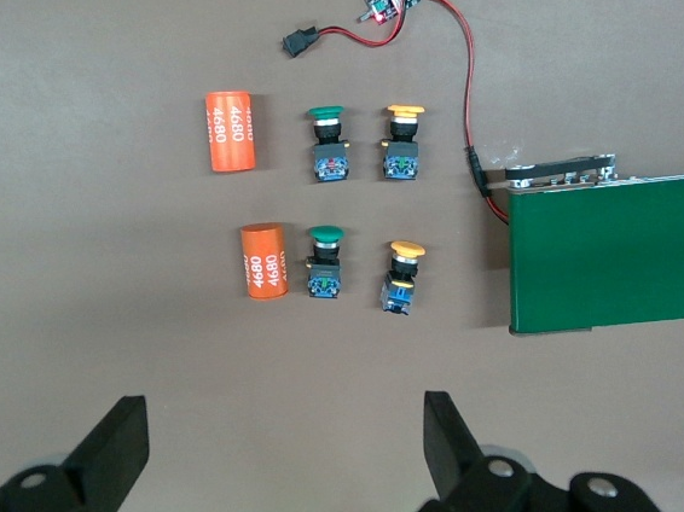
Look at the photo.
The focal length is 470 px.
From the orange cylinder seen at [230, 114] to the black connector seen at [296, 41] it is 105 mm.
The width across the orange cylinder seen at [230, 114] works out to 45 mm.
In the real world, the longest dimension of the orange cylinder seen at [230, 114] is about 79 mm.
